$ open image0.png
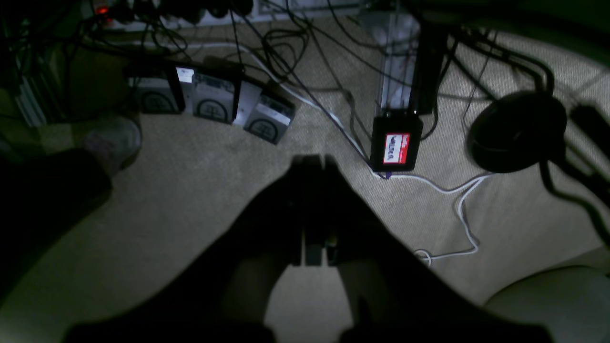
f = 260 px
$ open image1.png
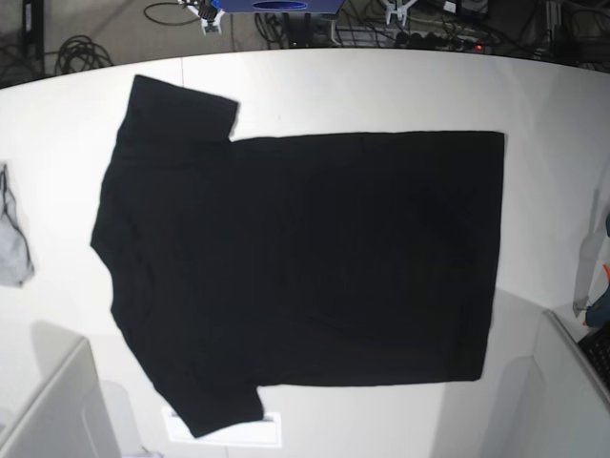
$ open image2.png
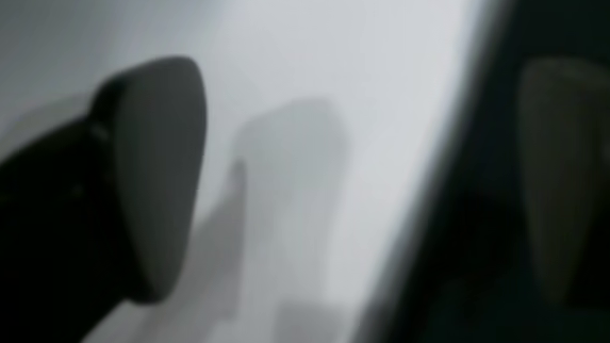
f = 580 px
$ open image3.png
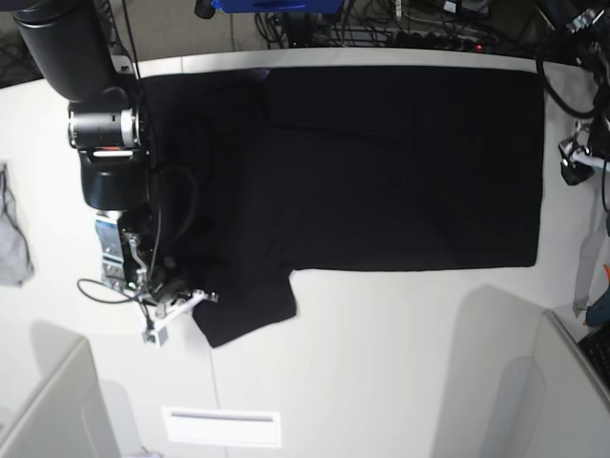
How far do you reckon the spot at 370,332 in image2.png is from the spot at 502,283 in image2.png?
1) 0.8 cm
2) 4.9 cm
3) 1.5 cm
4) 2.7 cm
2
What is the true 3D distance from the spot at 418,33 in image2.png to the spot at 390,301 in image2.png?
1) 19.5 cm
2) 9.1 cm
2
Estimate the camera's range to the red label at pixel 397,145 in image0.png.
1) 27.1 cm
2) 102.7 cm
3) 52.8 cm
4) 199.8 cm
3
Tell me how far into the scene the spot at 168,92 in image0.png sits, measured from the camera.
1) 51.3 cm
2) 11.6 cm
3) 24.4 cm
1
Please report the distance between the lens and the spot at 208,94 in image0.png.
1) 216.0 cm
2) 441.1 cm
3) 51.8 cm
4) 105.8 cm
3
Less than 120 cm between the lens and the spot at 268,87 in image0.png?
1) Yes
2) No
1
